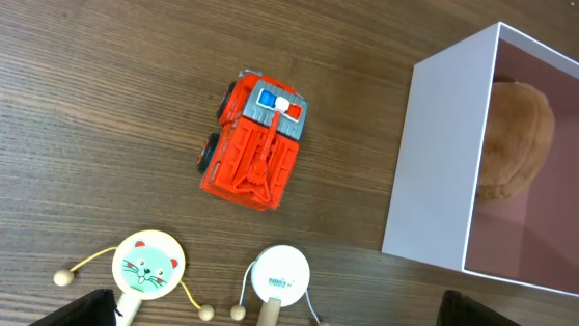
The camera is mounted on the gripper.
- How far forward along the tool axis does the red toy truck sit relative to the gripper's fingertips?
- 12 centimetres.
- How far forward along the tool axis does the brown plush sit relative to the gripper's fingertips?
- 20 centimetres.
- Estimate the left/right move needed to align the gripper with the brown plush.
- My estimate is 20 centimetres right.
